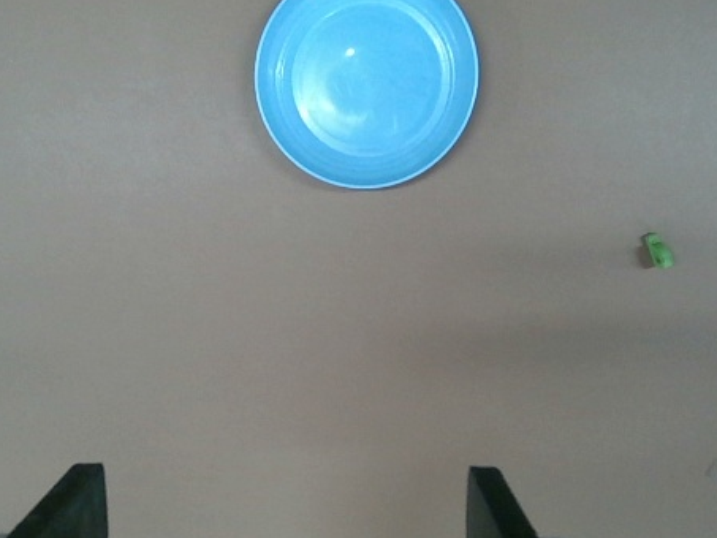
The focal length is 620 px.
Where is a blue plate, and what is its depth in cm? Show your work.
Location: (366, 73)
Edge pixels: (254, 74), (480, 74)
Size in pixels = 480 - 254 = 226 px
Physical size ≈ 20.3 cm
Depth = focal length * physical size / size in pixels = 620 * 20.3 / 226 = 55.7 cm
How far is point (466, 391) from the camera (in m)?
0.61
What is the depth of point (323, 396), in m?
0.62
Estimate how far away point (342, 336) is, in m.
0.61
